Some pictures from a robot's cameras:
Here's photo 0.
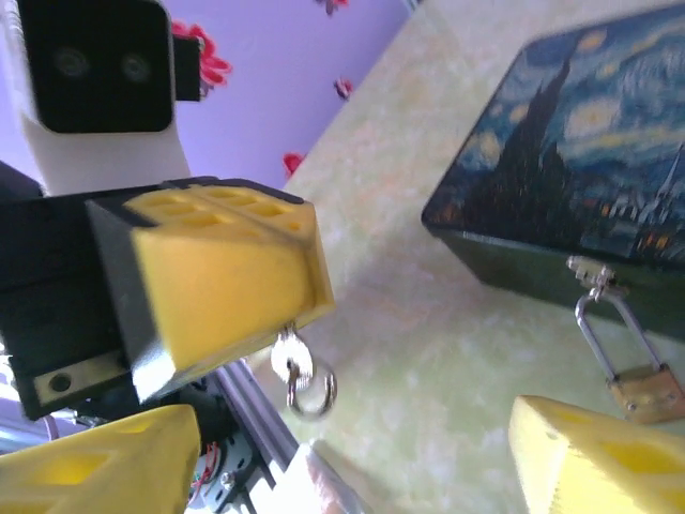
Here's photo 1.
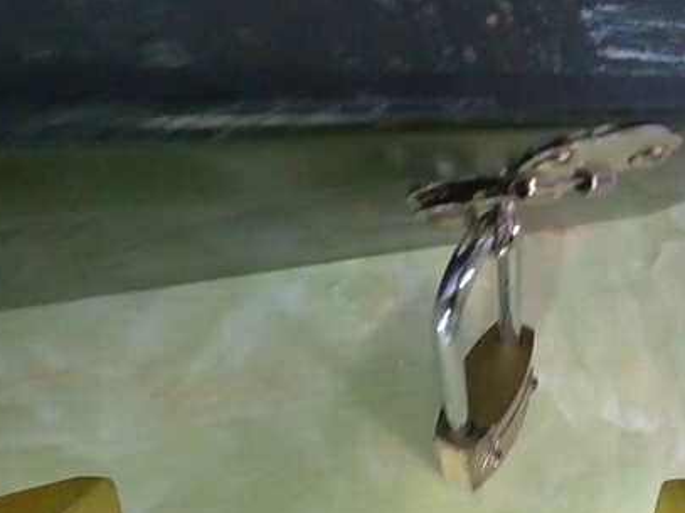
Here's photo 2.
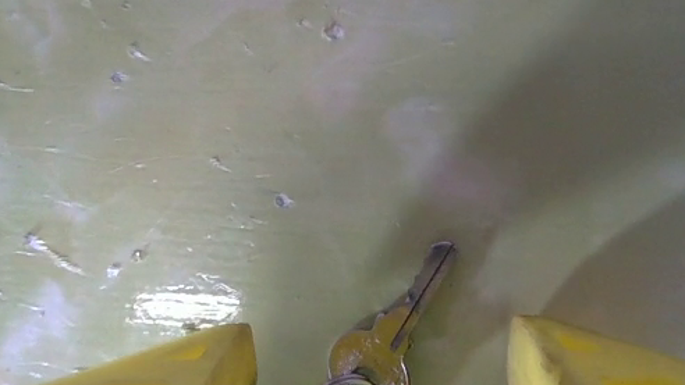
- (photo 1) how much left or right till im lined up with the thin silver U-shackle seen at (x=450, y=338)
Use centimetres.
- Right: 0.9 cm
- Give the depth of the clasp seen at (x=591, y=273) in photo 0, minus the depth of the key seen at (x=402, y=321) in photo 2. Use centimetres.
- 11.0 cm
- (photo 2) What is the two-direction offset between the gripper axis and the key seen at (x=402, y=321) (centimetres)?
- Right: 0.4 cm / up: 0.1 cm
